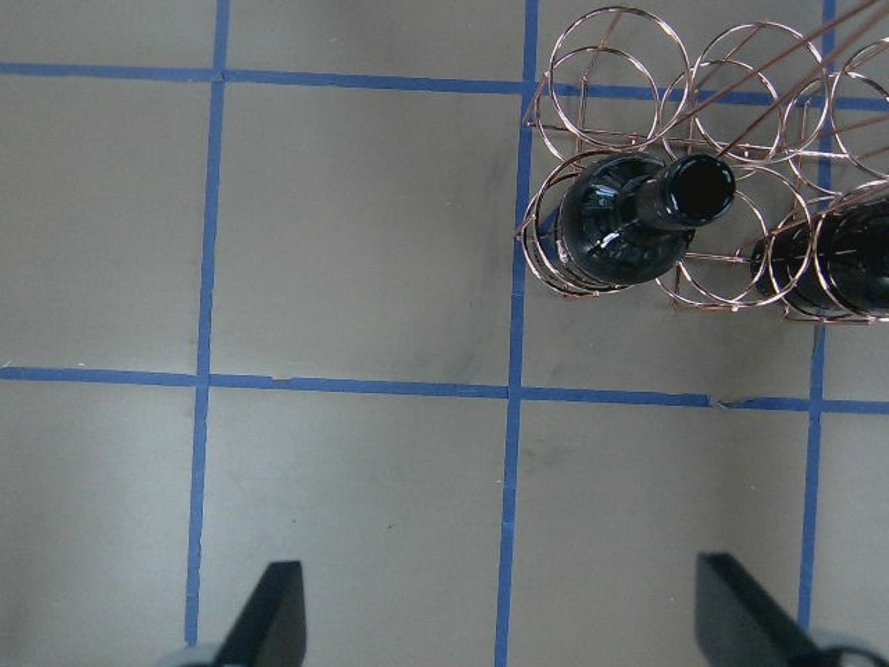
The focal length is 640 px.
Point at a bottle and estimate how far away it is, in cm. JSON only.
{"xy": [628, 218], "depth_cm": 30.7}
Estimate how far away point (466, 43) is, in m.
0.502
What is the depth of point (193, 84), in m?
0.502
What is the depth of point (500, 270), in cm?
50.3
